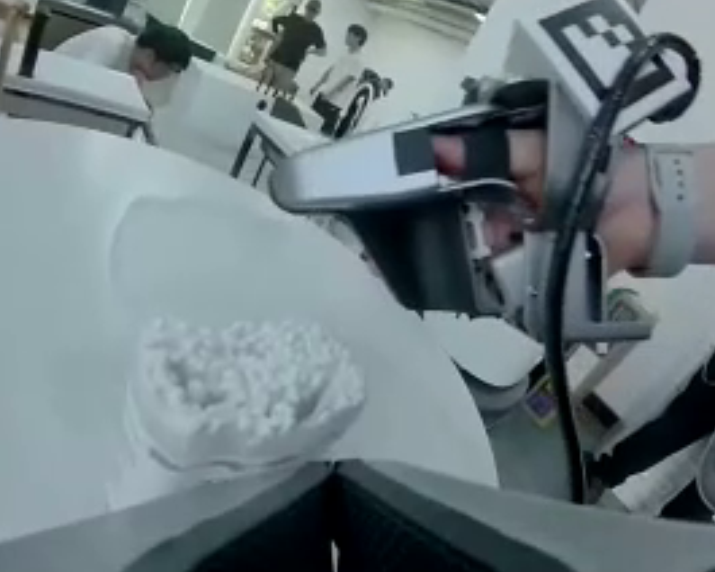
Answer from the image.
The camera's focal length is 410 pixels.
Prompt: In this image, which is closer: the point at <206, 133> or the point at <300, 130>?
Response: the point at <300, 130>

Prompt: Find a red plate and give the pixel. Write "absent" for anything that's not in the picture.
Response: absent

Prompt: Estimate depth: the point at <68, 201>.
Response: around 258 mm

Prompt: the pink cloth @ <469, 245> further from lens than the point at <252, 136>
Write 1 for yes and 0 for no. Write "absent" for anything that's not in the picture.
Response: absent

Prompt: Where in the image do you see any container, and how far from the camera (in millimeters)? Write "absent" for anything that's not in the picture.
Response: <244, 379>, 110 mm

